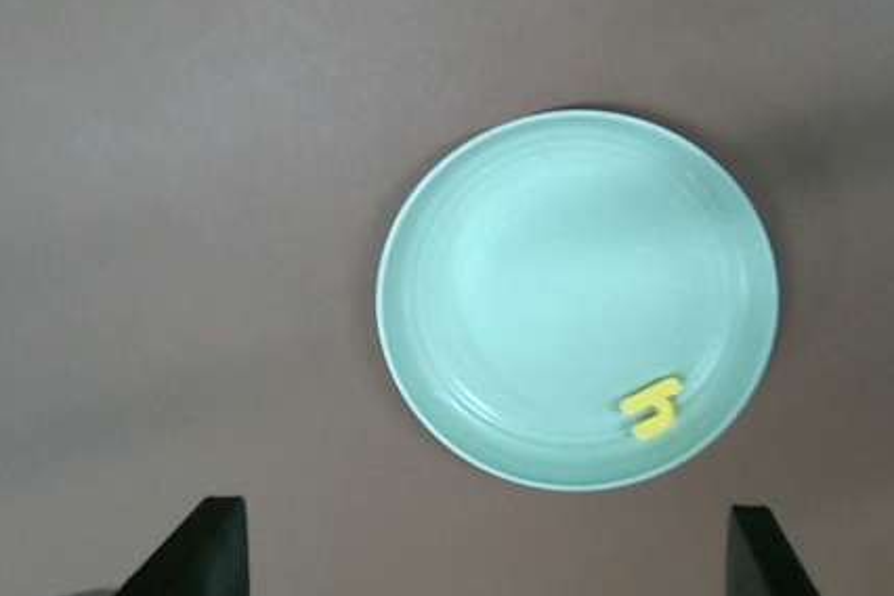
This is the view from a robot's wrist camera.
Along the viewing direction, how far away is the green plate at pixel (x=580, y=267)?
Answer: approximately 16.6 inches
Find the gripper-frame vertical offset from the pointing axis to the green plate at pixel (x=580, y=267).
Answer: 0.9 inches up
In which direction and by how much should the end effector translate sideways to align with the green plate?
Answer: 1.2 inches to the right
